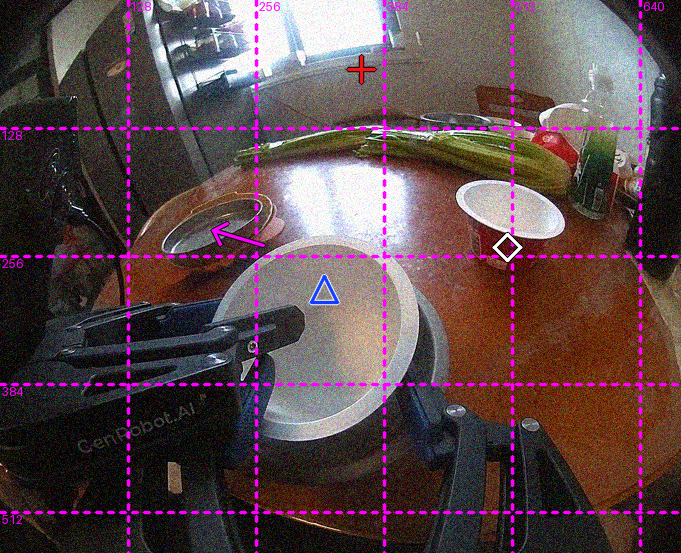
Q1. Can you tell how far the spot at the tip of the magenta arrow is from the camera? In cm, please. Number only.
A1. 32.3

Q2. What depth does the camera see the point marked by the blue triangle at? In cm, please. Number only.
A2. 16.3

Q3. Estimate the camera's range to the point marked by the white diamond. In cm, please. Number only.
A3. 18.1

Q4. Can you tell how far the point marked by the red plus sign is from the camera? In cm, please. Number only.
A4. 97.0

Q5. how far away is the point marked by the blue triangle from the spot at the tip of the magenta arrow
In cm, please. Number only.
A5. 24.0

